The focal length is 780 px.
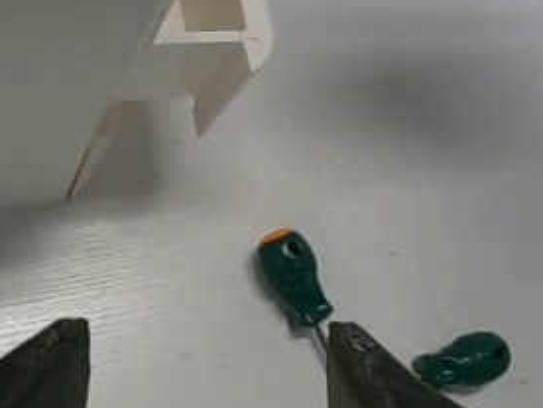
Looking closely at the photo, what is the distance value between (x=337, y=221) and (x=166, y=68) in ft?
0.652

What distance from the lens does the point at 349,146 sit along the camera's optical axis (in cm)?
53.9

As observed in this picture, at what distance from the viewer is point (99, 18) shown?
10.58 inches

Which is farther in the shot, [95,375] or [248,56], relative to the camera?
[95,375]

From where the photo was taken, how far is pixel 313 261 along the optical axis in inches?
18.53

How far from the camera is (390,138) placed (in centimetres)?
55.5

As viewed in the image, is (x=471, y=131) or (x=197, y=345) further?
(x=471, y=131)

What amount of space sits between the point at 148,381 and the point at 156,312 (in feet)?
0.133

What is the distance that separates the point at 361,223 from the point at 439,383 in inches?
4.56

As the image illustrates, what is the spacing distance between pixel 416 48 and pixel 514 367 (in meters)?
0.243

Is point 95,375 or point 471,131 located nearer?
point 95,375

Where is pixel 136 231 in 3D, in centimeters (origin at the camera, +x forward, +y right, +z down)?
(46.1, -8.1, 1.7)

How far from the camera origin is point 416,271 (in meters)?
0.529

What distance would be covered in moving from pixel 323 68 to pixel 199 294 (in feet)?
0.627

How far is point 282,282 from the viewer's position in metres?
0.463

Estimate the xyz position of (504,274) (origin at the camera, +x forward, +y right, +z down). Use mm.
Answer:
(558, 166, 51)

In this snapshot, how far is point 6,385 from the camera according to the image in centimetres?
10.4

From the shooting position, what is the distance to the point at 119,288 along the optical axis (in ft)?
1.462

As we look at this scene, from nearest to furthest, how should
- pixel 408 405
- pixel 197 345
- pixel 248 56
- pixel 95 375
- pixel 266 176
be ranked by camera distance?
pixel 408 405, pixel 248 56, pixel 95 375, pixel 197 345, pixel 266 176

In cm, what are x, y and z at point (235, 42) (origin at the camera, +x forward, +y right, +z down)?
(34.8, -1.6, -7.1)

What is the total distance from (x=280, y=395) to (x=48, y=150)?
203 millimetres

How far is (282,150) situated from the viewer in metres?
0.518

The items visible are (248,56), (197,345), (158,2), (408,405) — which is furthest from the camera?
(197,345)
